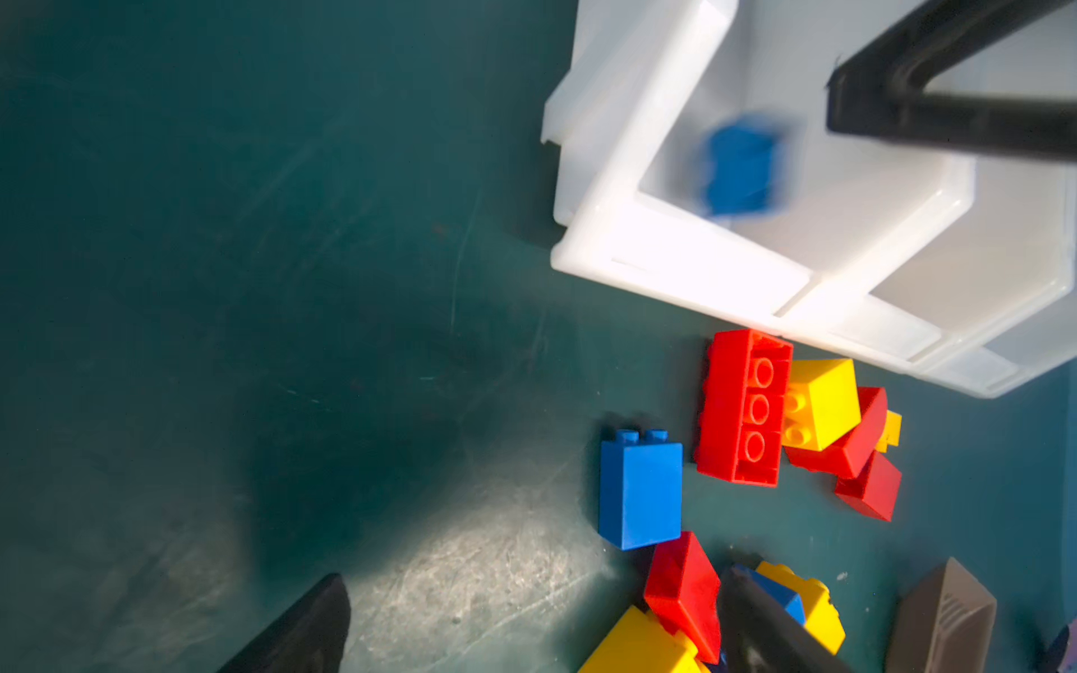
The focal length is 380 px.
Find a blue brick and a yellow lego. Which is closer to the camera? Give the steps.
Blue brick: at (641, 466), depth ≈ 14.9 cm
Yellow lego: at (820, 398), depth ≈ 18.0 cm
Comparison: 14.9 < 18.0
Closer to the camera: blue brick
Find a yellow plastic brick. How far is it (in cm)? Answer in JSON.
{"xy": [637, 648], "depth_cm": 15.0}
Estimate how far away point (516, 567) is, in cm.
14.2
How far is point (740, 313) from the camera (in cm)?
15.3
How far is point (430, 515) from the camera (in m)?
0.13
